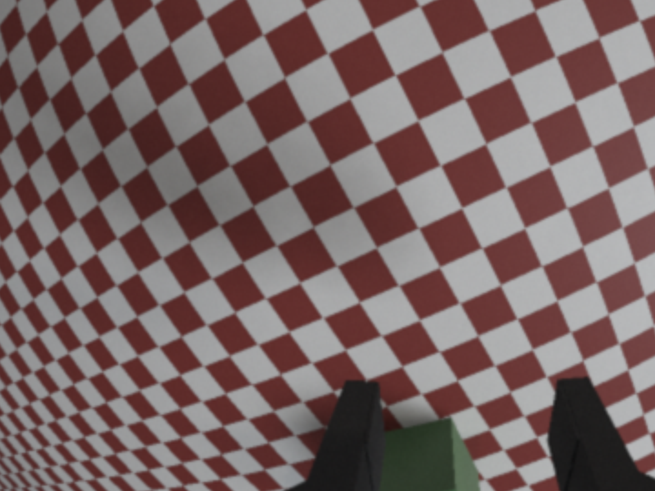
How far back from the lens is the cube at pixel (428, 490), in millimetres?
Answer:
143 mm
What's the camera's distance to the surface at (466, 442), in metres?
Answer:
0.175 m
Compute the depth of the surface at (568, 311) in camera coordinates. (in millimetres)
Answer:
144 mm
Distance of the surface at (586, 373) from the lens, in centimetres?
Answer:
15.2 cm
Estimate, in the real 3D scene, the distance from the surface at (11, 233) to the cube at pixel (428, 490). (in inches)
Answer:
8.0 in
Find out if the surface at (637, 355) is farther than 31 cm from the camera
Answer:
no
